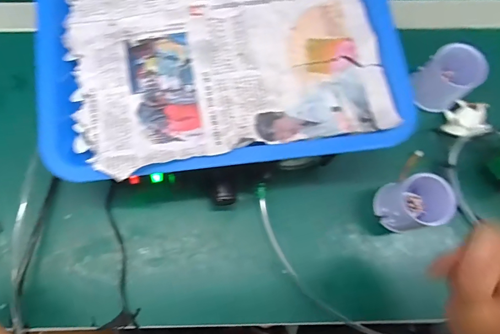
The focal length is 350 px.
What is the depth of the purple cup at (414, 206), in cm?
36.4
